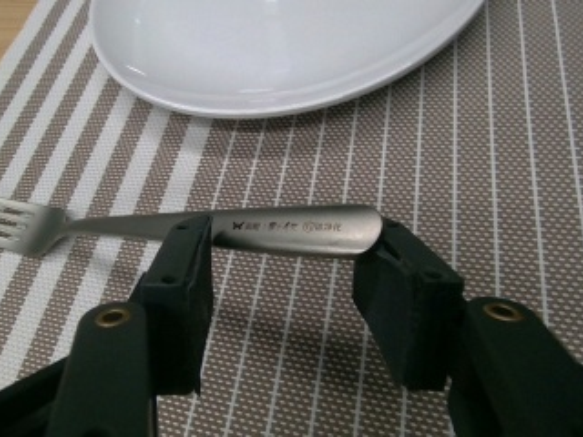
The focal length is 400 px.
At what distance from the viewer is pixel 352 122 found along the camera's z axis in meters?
0.17

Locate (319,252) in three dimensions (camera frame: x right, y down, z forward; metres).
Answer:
(0.006, 0.008, 0.089)

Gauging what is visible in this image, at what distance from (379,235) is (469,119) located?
0.336ft

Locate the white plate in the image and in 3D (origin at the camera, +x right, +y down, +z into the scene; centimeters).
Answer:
(277,44), at (-0.7, -8.5, 19.3)

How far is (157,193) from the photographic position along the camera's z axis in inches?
6.55

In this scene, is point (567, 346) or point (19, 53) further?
point (19, 53)

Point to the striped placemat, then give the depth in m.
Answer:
[507, 182], 0.151 m

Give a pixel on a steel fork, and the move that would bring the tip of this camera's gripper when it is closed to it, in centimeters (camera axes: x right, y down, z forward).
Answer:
[277,226], offset (-0.1, -0.5, -2.0)

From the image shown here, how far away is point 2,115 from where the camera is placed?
0.664ft

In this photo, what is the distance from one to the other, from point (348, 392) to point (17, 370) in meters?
0.12

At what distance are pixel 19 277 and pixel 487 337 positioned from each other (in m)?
0.17

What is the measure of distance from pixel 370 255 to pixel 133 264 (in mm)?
102

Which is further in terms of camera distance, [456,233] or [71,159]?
[71,159]

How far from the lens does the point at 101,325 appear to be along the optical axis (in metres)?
0.06

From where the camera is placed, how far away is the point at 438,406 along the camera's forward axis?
12.1cm

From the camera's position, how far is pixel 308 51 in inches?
7.42

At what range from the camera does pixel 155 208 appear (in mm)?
163

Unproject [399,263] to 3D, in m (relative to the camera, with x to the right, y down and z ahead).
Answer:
(0.021, 0.009, 0.081)

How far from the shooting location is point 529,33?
0.18m

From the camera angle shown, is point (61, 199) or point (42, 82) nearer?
point (61, 199)
